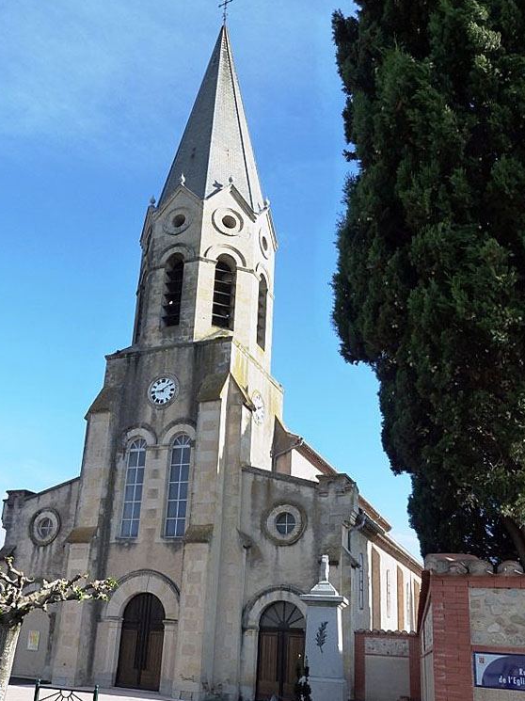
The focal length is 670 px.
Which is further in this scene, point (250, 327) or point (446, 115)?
point (250, 327)

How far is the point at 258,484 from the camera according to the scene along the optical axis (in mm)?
21512

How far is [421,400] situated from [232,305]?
14206 mm

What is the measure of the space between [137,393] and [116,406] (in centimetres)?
94

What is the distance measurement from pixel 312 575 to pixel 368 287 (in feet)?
35.2

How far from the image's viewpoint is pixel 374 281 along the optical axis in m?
12.1

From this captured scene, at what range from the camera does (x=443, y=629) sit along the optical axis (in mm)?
8096

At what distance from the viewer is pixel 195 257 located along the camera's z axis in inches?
1001

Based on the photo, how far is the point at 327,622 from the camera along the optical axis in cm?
1443

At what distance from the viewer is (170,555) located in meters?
21.1

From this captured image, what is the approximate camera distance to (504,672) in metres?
7.77

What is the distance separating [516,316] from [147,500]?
15265 millimetres

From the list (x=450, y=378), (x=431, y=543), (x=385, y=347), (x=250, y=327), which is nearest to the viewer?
(x=450, y=378)

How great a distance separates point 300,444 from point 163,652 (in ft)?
30.9

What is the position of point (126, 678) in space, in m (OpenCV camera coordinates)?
(-4.17, 10.06, 20.41)

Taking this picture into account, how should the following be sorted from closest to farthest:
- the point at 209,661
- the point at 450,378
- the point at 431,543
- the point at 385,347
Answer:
the point at 450,378 < the point at 385,347 < the point at 431,543 < the point at 209,661

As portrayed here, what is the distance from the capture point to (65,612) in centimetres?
2116

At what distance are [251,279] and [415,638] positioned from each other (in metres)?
13.8

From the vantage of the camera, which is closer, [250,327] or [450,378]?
[450,378]

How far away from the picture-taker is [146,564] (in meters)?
21.3

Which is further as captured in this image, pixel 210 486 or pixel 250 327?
pixel 250 327

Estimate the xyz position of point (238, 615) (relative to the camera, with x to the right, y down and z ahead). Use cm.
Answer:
(-72, 792, 1993)

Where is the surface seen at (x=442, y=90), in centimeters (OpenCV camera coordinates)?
(309, -445, 1159)
